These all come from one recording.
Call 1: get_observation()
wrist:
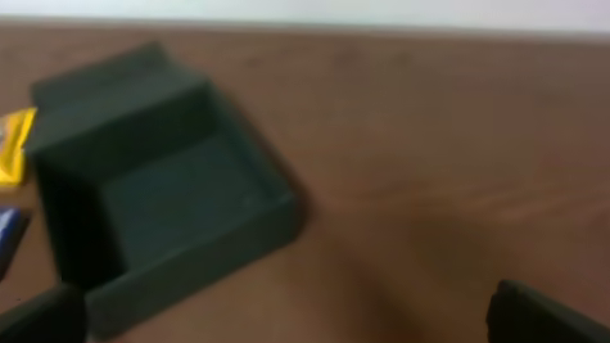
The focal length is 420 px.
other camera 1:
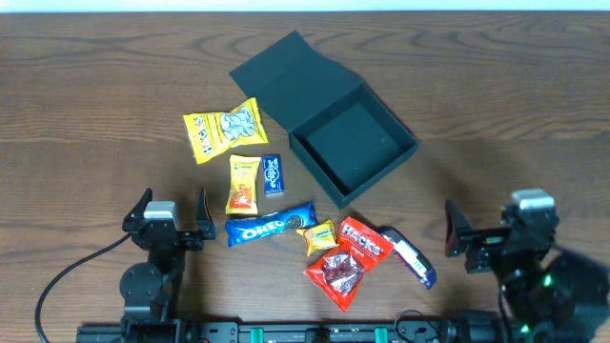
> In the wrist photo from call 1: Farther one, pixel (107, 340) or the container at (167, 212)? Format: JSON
{"estimate": "container at (167, 212)"}
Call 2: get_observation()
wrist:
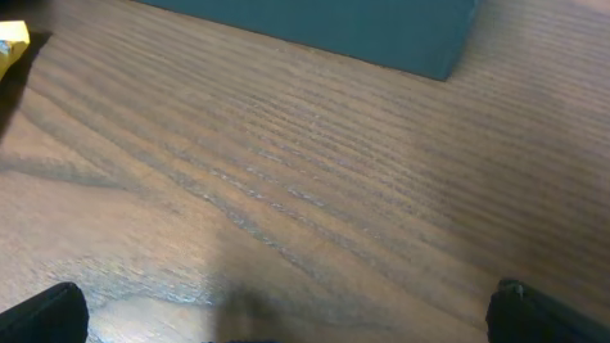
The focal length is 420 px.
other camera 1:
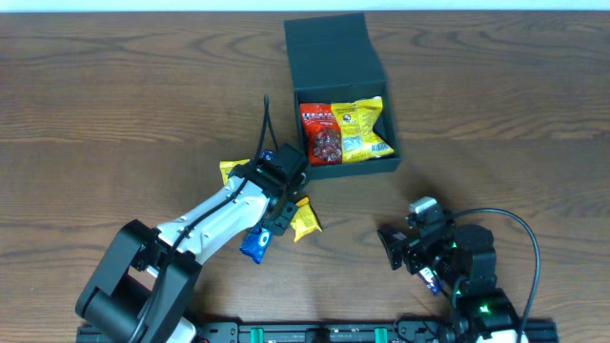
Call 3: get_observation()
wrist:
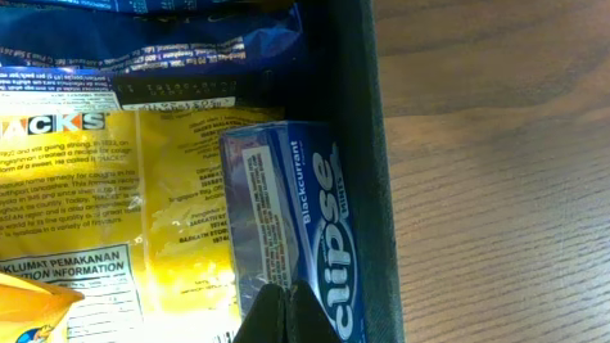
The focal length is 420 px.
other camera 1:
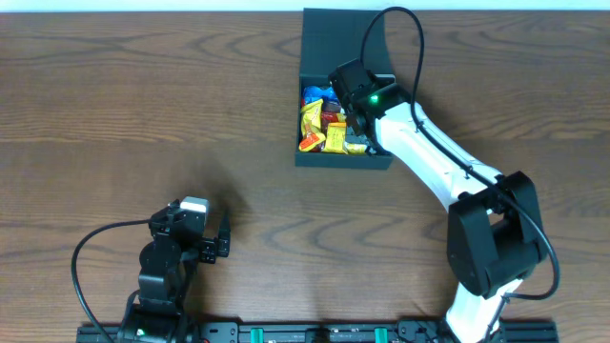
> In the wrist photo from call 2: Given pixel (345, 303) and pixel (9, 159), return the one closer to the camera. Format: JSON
{"estimate": "pixel (345, 303)"}
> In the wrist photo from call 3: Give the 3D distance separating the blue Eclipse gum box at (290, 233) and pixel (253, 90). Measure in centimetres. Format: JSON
{"estimate_cm": 4.1}
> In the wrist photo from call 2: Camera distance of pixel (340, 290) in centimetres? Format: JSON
{"estimate_cm": 14.8}
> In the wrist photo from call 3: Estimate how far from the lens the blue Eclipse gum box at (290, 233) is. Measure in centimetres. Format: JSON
{"estimate_cm": 10.6}
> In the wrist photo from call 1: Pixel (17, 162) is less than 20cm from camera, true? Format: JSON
{"estimate": false}
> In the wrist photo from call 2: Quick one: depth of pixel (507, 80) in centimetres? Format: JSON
{"estimate_cm": 18.8}
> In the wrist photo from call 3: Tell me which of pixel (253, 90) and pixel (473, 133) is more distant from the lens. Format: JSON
{"estimate": "pixel (473, 133)"}
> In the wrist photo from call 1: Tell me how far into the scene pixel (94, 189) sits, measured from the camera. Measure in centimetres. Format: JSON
{"estimate_cm": 45.5}
